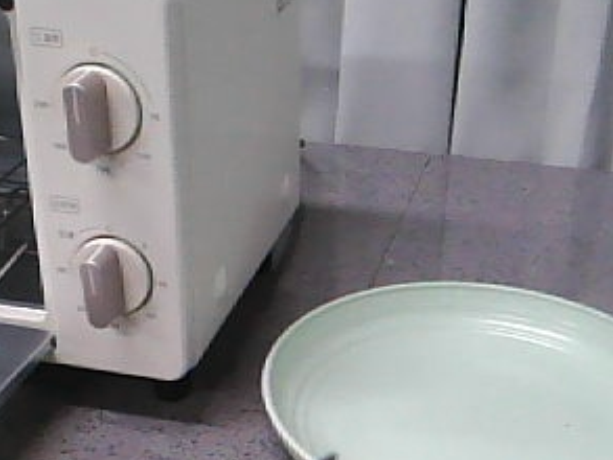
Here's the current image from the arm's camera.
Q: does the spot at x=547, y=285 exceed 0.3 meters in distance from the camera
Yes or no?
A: yes
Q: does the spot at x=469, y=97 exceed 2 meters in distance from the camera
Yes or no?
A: no
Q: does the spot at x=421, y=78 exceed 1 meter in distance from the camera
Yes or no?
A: no
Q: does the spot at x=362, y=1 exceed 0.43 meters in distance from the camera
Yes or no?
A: yes
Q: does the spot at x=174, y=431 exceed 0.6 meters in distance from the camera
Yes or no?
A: no
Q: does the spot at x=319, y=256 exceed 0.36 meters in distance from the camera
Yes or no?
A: yes
